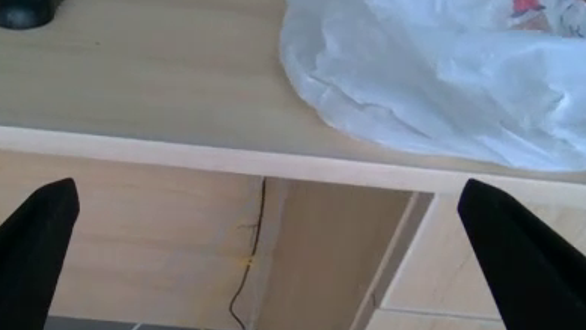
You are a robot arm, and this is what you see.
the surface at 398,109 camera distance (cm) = 30.4
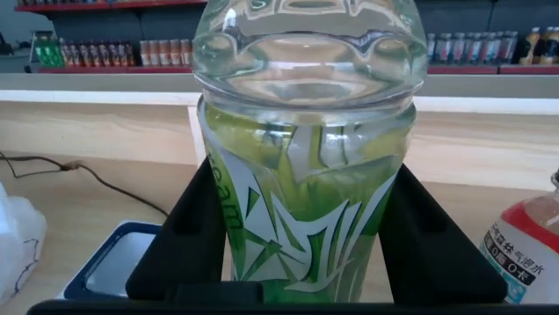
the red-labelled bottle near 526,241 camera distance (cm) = 14.1
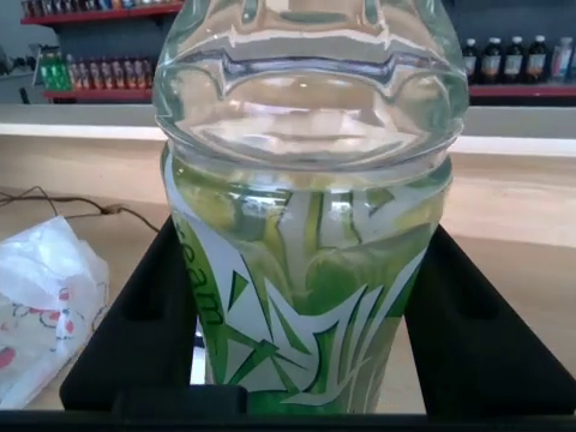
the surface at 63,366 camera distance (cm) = 34.9
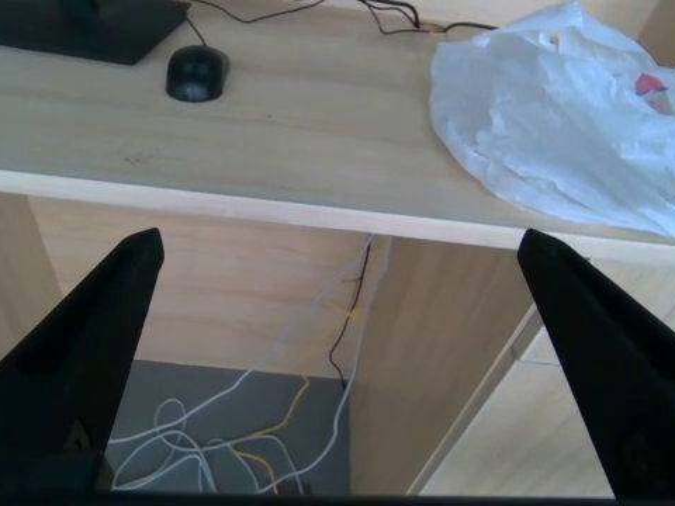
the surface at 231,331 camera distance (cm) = 116.9
